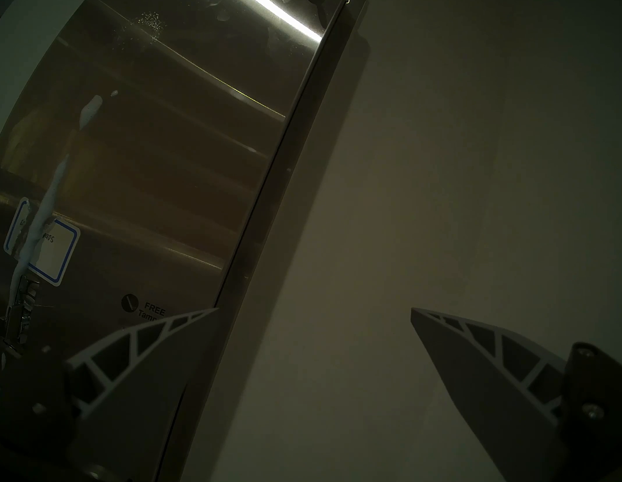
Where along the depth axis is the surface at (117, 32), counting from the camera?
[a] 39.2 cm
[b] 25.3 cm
b
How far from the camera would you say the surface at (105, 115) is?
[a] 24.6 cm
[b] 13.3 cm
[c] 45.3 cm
a
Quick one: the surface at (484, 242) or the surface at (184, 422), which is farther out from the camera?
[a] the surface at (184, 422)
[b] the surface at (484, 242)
b
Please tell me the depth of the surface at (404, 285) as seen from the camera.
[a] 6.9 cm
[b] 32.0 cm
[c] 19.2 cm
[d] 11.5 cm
b
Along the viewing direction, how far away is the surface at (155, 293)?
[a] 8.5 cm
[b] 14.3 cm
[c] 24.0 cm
c
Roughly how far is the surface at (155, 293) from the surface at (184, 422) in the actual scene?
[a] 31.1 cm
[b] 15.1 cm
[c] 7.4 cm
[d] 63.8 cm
b
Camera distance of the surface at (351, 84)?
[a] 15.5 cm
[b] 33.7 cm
b
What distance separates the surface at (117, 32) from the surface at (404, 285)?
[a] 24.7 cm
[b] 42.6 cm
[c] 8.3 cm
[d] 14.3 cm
b
